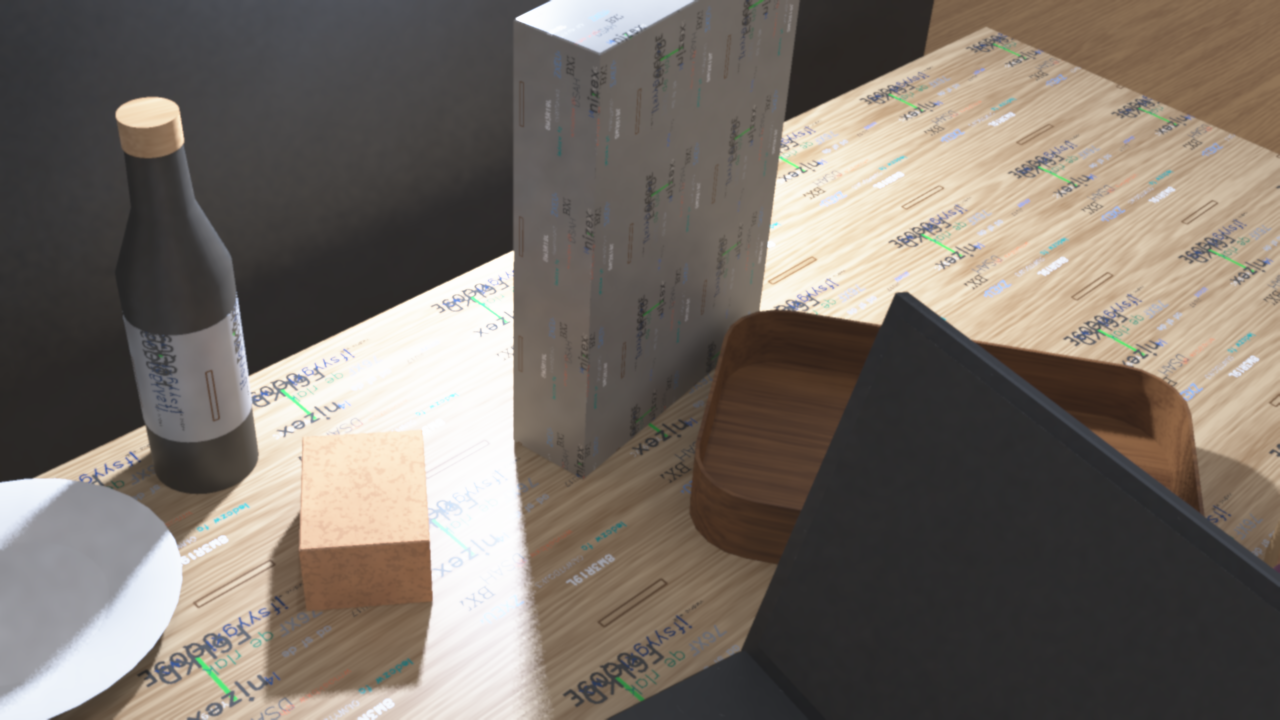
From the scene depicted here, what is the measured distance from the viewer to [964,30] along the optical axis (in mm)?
3186

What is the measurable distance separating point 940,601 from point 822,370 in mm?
321

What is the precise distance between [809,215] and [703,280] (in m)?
0.24

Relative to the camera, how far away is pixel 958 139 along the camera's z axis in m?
1.23

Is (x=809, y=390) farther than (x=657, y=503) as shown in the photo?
Yes

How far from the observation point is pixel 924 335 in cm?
66.9

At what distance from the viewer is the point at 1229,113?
2.96m

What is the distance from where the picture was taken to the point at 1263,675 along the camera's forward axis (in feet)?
1.82

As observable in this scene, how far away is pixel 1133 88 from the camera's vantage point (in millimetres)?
3020

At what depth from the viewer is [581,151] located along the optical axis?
754 mm

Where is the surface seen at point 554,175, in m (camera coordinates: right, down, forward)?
(-0.044, -0.095, 0.775)

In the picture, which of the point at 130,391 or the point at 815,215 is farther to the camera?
the point at 815,215

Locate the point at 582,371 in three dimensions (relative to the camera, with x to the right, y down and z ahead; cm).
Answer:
(-3.2, 0.6, 83.8)

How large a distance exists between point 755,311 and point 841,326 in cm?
6.5

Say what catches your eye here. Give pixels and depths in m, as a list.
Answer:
- box [637, 206]: 0.804 m

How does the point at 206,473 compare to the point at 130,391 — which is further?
the point at 130,391

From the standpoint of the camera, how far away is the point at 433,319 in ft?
3.29

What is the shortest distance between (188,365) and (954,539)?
413mm
